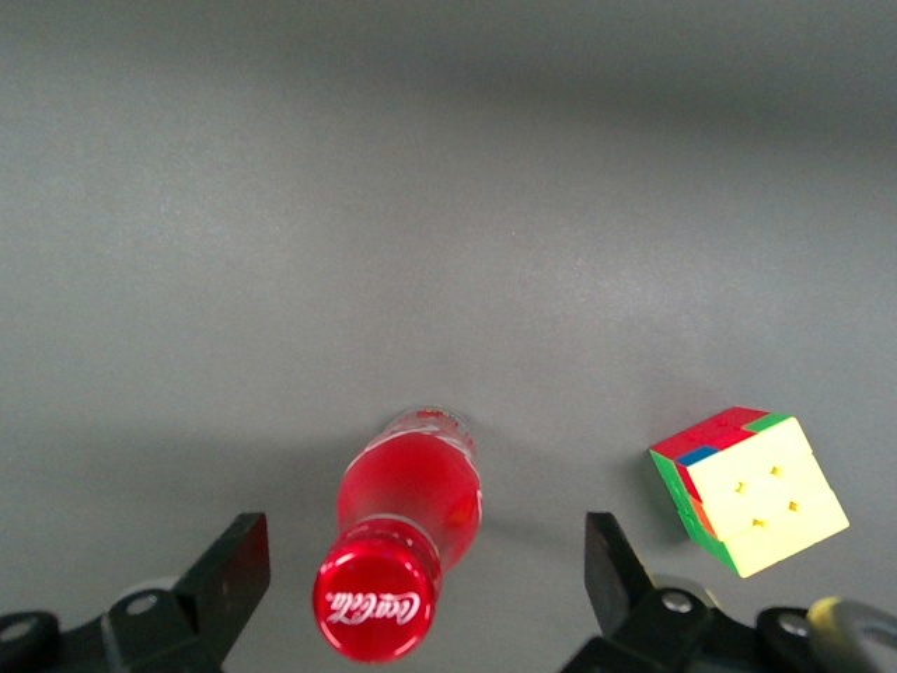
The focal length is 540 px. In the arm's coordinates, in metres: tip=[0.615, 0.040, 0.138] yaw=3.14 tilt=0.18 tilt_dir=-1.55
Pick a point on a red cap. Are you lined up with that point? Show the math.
Red cap: pixel (369, 607)
Where the gripper would land: (421, 522)
Error right in the image: about -0.008 m
Error up in the image: about -0.007 m
Image right, in the arm's axes = (cos(yaw), sin(yaw)) = (cos(3.14), sin(3.14)) = (-1.000, 0.002)
Image up, in the arm's axes = (-sin(yaw), cos(yaw)) = (-0.002, -1.000)
Move = error right * image right + error up * image up = -0.008 * (-1.000, 0.002) + (-0.007) * (-0.002, -1.000) = (0.008, 0.007) m
Target = tip + move = (0.615, 0.040) + (0.008, 0.007) = (0.623, 0.047) m
Length of the move = sqrt(0.008^2 + 0.007^2) = 0.011 m
Lined up (within 0.02 m)? 0.011 < 0.02, so yes
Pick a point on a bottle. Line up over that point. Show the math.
Bottle: pixel (398, 532)
Where the gripper would land: (421, 522)
Error right in the image: about -0.003 m
Error up in the image: about 0.006 m
Image right, in the arm's axes = (cos(yaw), sin(yaw)) = (cos(3.14), sin(3.14)) = (-1.000, 0.002)
Image up, in the arm's axes = (-sin(yaw), cos(yaw)) = (-0.002, -1.000)
Move = error right * image right + error up * image up = -0.003 * (-1.000, 0.002) + 0.006 * (-0.002, -1.000) = (0.003, -0.006) m
Target = tip + move = (0.615, 0.040) + (0.003, -0.006) = (0.618, 0.034) m
Length of the move = sqrt(0.003^2 + (-0.006)^2) = 0.007 m
Lined up before moving (within 0.02 m)? 0.007 < 0.02, so yes
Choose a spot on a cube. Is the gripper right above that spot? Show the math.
Cube: pixel (751, 490)
Where the gripper would land: (421, 522)
Error right in the image: about 0.144 m
Error up in the image: about -0.016 m (measured in the arm's xy plane; from this camera angle, the point appears above the landing spot)
Image right, in the arm's axes = (cos(yaw), sin(yaw)) = (cos(3.14), sin(3.14)) = (-1.000, 0.002)
Image up, in the arm's axes = (-sin(yaw), cos(yaw)) = (-0.002, -1.000)
Move = error right * image right + error up * image up = 0.144 * (-1.000, 0.002) + (-0.016) * (-0.002, -1.000) = (-0.144, 0.016) m
Target = tip + move = (0.615, 0.040) + (-0.144, 0.016) = (0.471, 0.056) m
Length of the move = sqrt((-0.144)^2 + 0.016^2) = 0.145 m
Lined up (within 0.02 m)? 0.145 >= 0.02, so no
